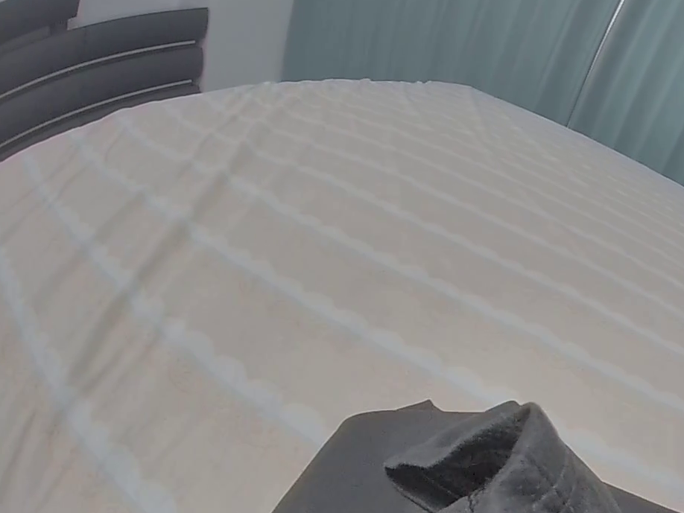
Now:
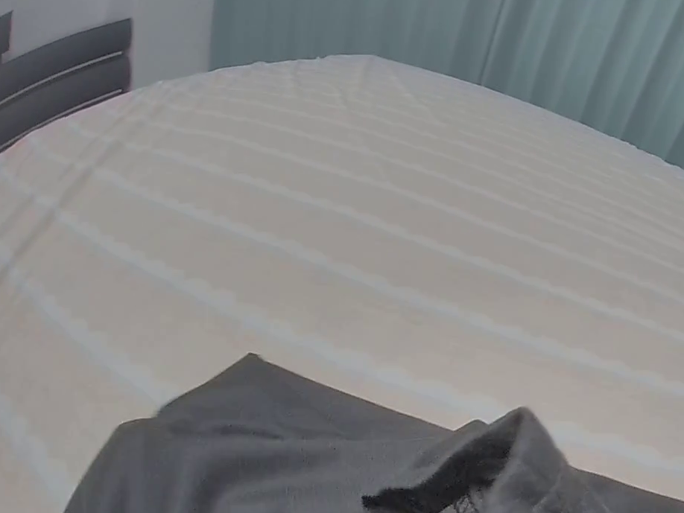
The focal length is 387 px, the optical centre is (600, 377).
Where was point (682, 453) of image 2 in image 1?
out of view
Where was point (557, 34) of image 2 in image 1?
[648, 87]
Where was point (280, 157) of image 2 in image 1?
[462, 208]
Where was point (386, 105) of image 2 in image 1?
[521, 153]
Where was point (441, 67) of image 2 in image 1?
[528, 105]
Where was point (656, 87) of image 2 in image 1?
out of view
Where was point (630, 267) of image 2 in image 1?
out of view
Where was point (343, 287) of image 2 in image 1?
[618, 391]
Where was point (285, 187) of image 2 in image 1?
[491, 251]
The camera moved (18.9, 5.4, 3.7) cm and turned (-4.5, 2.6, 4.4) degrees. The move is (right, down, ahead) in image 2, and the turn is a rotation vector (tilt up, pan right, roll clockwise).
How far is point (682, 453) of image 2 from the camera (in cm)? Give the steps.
Same point in image 1: out of view, so can't triangulate
Estimated depth ~ 27.1 cm
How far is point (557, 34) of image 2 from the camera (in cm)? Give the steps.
Same point in image 1: (648, 87)
Lens distortion: too large to triangulate
Estimated depth ~ 110.9 cm
